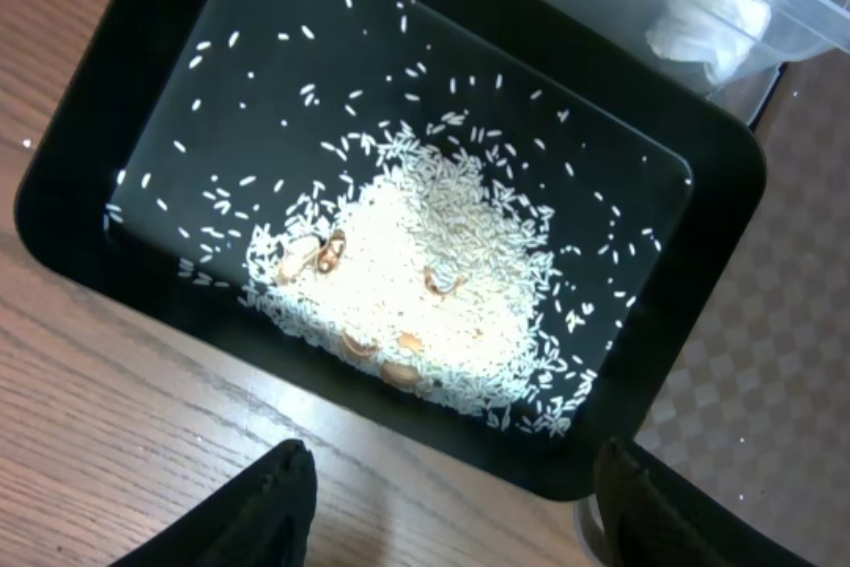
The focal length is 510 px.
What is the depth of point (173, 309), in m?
0.217
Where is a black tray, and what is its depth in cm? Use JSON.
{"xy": [687, 194], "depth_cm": 26.0}
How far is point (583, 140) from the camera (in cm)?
25.1
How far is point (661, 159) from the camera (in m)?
0.257
